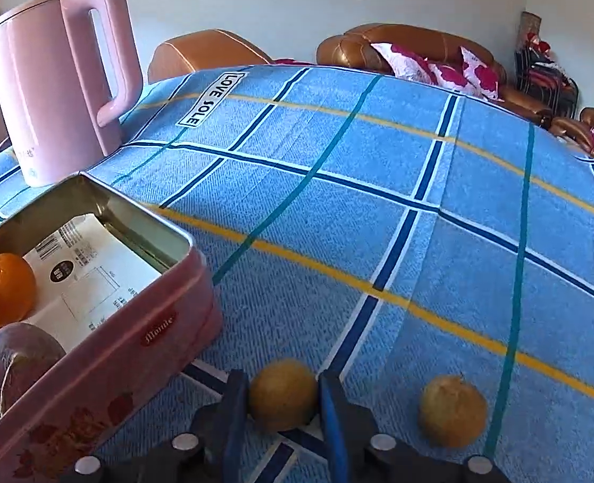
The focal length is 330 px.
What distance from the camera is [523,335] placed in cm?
13.6

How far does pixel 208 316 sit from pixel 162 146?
0.748 ft

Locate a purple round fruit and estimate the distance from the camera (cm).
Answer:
[16,360], 7.6 cm

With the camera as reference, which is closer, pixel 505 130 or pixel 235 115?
pixel 505 130

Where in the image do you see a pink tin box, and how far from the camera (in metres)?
(106, 376), 0.092 metres

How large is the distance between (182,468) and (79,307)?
13.4 cm

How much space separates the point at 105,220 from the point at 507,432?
0.27 meters

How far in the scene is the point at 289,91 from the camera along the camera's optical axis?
30.2 centimetres

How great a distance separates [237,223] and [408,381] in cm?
13.4

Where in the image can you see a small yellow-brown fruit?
(283, 401)

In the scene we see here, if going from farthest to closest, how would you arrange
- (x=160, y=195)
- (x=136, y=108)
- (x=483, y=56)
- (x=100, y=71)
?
1. (x=483, y=56)
2. (x=136, y=108)
3. (x=100, y=71)
4. (x=160, y=195)

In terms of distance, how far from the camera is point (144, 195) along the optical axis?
0.763ft

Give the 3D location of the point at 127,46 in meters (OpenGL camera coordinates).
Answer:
(-0.153, 0.193, -0.240)

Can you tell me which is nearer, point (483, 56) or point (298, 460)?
point (298, 460)

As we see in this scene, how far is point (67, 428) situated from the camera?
0.264ft

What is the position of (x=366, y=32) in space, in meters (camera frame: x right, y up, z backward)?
(0.526, 1.579, -2.044)

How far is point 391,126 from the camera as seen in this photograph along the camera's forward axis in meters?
0.25

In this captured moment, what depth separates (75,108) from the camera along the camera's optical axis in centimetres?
26.2

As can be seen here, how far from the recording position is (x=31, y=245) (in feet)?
0.56

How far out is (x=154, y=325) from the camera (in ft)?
0.34
